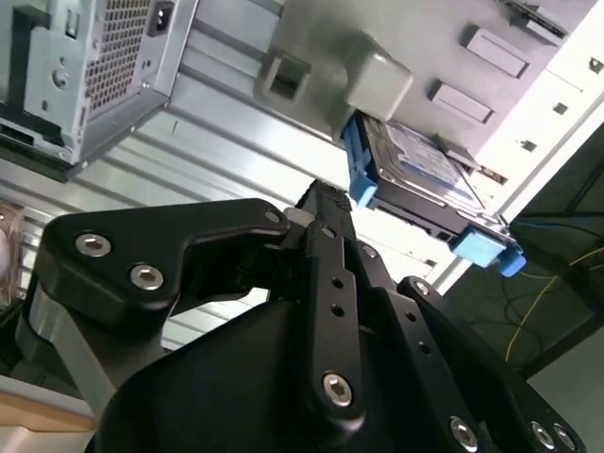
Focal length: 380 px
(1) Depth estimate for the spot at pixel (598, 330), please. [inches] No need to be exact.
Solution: Around 61 inches.
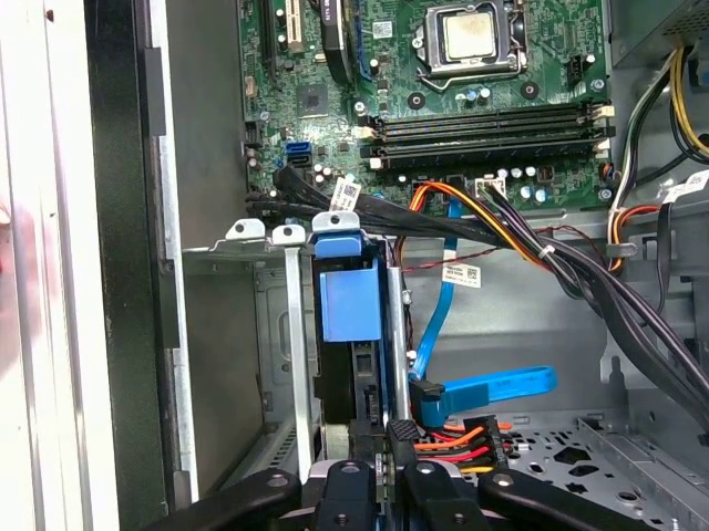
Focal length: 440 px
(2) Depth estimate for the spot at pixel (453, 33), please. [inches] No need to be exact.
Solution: Around 11 inches.
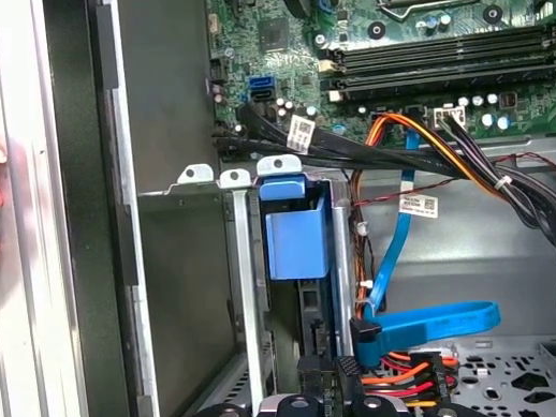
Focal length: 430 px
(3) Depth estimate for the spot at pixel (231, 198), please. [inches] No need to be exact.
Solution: Around 13 inches.
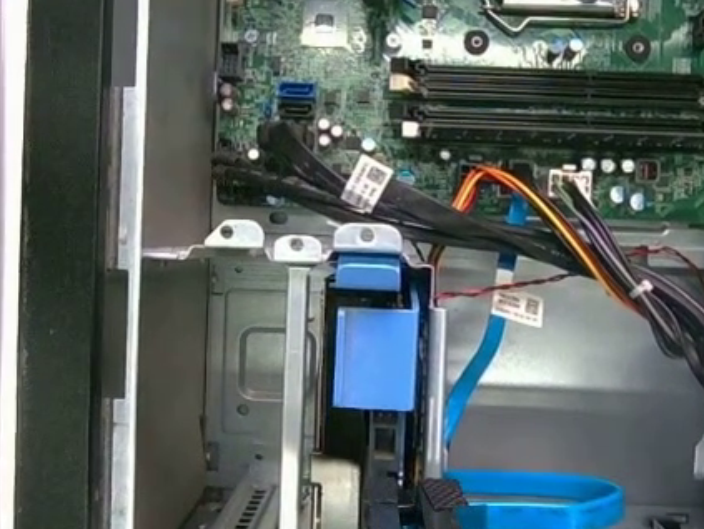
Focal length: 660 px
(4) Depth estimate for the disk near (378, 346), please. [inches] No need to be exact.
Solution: Around 7 inches.
